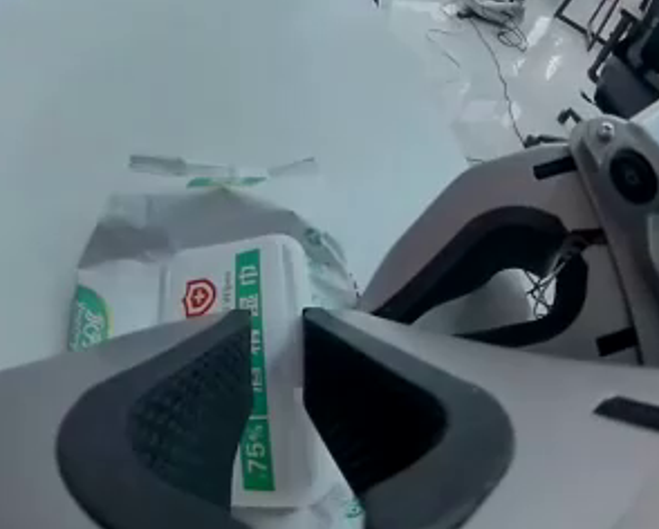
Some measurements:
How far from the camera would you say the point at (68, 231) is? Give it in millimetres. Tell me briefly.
Estimated at 156 millimetres.
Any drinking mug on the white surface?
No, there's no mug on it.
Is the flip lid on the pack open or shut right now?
The lid is shut.
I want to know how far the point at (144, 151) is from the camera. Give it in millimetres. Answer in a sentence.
The point at (144, 151) sits about 184 millimetres away.
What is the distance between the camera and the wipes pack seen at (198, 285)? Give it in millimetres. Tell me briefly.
About 131 millimetres.
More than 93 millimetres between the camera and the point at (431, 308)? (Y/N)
Y
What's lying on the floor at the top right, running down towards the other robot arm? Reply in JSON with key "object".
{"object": "cable"}
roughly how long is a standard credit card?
A standard credit card is about 8.6 cm long.
